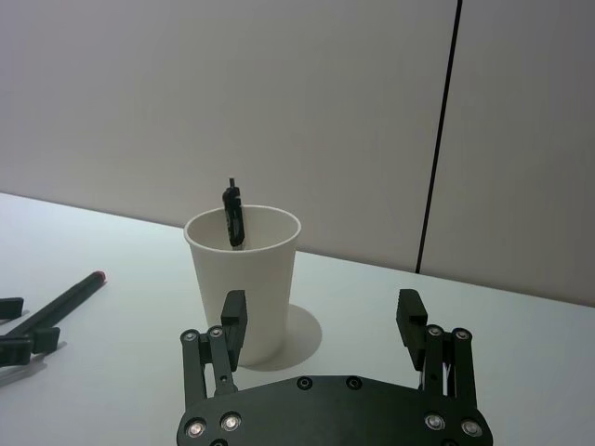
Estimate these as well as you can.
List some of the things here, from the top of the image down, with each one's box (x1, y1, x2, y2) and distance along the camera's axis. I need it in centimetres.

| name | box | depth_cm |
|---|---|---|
| black pen | [222, 177, 245, 251] | 30.6 |
| white paper cup | [184, 205, 301, 365] | 25.3 |
| black pen | [0, 271, 105, 367] | 29.2 |

